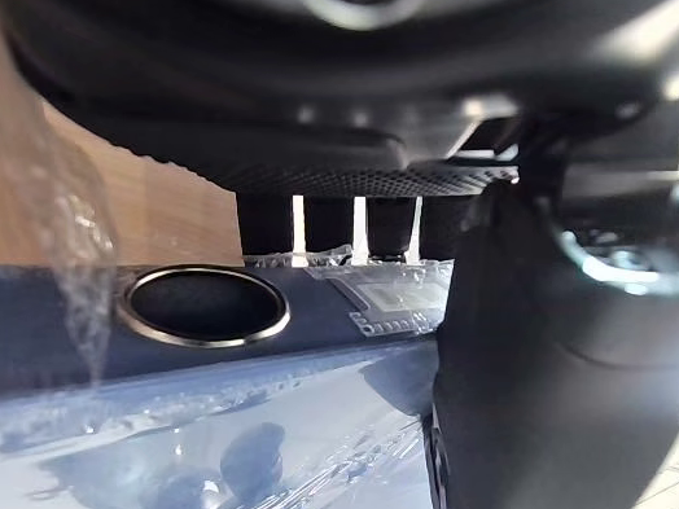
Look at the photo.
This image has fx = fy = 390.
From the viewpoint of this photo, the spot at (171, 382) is 6.4 cm away.
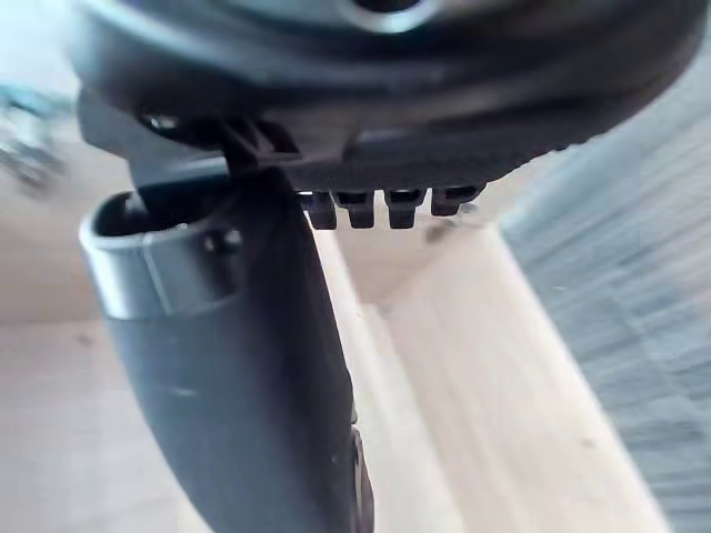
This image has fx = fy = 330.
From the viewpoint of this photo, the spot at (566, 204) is 62.0 cm away.
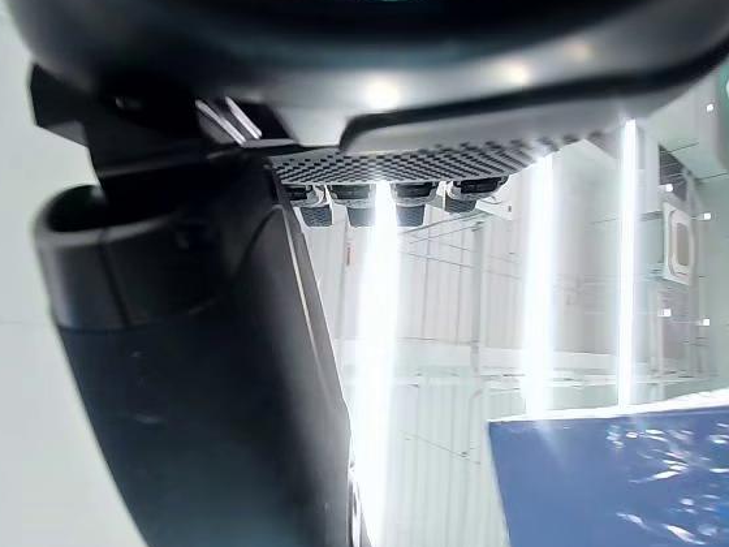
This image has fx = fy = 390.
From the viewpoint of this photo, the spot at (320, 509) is 6.3 cm away.
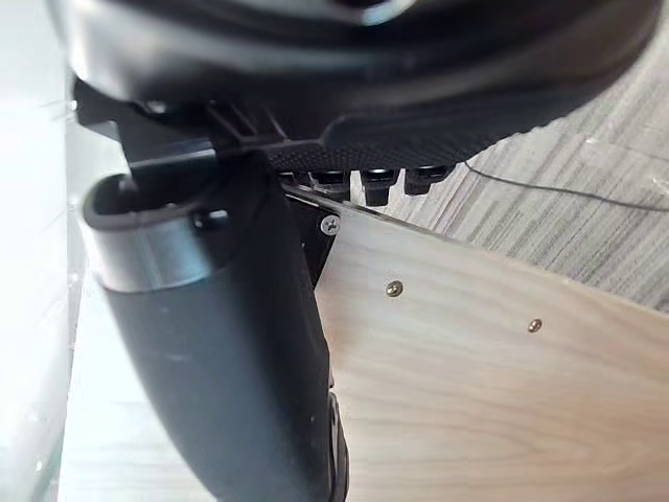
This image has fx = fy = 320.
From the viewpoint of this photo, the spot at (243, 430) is 6.1 cm away.
